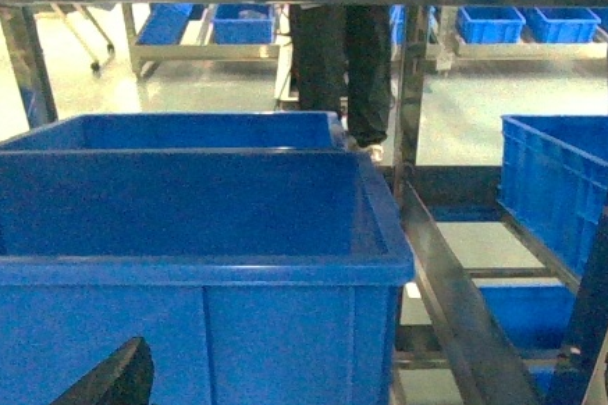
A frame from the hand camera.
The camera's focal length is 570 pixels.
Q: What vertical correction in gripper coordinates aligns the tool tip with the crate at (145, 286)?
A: 15.0 centimeters down
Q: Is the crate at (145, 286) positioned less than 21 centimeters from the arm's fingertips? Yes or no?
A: no
